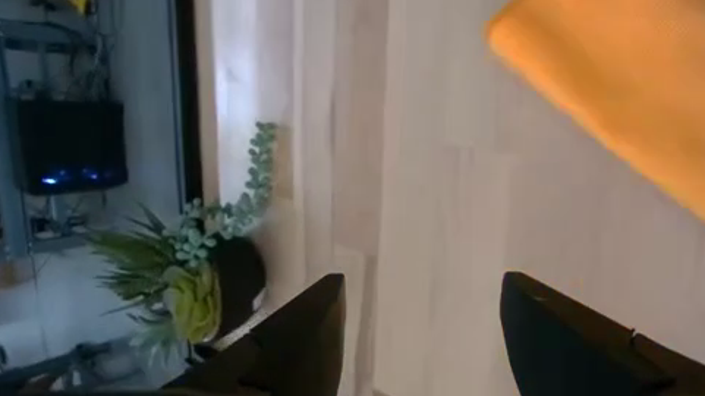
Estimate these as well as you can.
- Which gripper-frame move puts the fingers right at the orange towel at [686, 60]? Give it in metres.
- Right: 0.123 m, then up: 0.050 m, then forward: 0.117 m
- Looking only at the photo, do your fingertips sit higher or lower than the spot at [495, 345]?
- Higher
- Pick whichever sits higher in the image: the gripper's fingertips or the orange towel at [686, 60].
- The orange towel at [686, 60]
